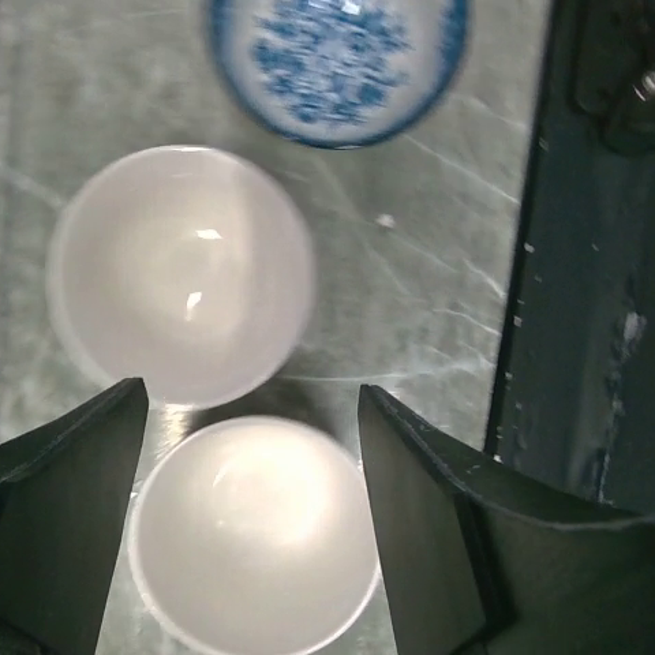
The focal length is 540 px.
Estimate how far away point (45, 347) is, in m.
0.302
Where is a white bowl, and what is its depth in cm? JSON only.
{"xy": [182, 259], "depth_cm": 29.9}
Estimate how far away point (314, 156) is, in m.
0.297
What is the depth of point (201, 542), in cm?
28.8
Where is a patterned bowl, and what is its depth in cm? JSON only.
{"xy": [336, 74], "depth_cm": 28.5}
